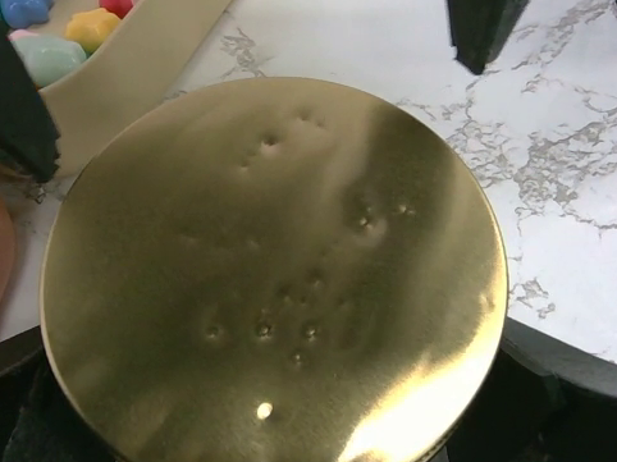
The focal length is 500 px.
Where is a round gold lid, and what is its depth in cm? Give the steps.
Pixel: (274, 273)
Edge pixels: (84, 172), (459, 415)
Apparent size = √((459 − 84)² + (415 − 172)²) = 447 px
True size ≈ 7.7 cm
Depth = focal length × true size ÷ apparent size = 500 × 7.7 ÷ 447 = 8.6 cm
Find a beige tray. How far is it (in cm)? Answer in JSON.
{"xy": [126, 77], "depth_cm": 16.4}
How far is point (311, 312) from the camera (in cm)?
8.1
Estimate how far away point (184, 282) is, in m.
0.08
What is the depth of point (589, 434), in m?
0.07
